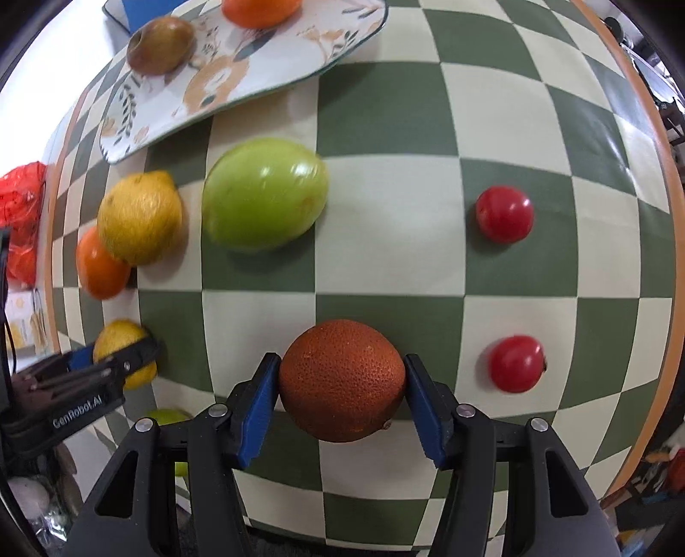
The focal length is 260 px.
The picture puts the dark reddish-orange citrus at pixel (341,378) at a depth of 8 cm.
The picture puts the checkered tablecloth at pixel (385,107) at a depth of 12 cm.
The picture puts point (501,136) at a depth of 11 cm.
